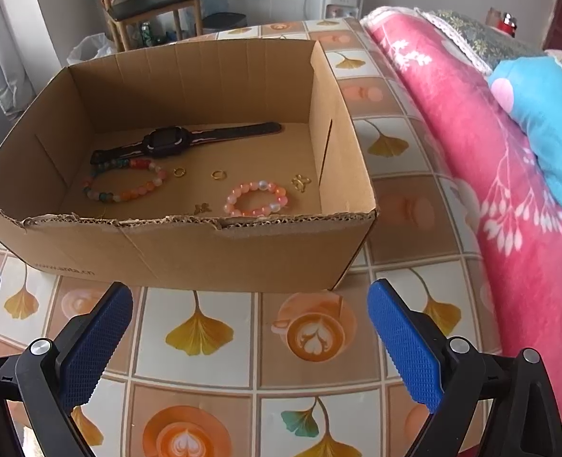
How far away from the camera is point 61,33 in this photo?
970mm

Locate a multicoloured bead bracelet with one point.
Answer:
[129,190]

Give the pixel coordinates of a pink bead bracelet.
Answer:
[256, 200]

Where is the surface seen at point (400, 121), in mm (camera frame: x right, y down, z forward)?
(162, -138, 353)

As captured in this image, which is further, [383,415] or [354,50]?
[354,50]

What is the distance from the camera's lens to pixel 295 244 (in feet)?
0.545

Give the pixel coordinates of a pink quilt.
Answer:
(505, 187)

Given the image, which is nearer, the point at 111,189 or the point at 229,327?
the point at 229,327

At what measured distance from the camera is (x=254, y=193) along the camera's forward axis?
0.982 ft

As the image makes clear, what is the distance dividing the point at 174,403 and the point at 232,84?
12.56 inches

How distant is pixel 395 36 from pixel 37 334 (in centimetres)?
75.3

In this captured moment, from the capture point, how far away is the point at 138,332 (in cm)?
22.1

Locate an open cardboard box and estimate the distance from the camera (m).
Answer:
[167, 244], 0.164 m

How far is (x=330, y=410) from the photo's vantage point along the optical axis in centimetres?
19.8

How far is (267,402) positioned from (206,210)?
0.187m

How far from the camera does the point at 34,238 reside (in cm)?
16.5

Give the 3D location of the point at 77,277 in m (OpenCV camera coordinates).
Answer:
(-0.198, 0.053, 0.237)

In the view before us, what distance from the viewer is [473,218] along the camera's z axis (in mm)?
310

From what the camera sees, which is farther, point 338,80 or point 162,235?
point 338,80

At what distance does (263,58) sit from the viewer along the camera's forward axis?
0.276 meters

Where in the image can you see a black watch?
[167, 139]

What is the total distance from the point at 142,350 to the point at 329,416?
0.525ft
